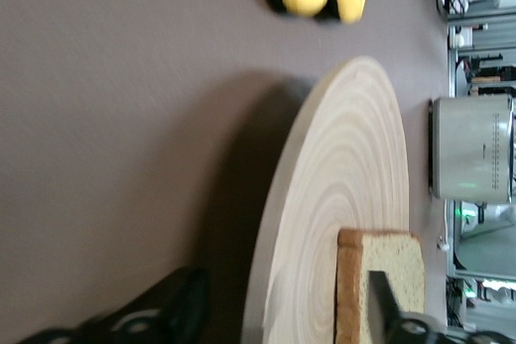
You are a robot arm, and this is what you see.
How far does the hand have to reach forward to get level with the bread slice at (390, 251)? Answer in cm. Roughly is fine.
13 centimetres
Would you need to slide right to line up with the bread slice at (390, 251)?
yes
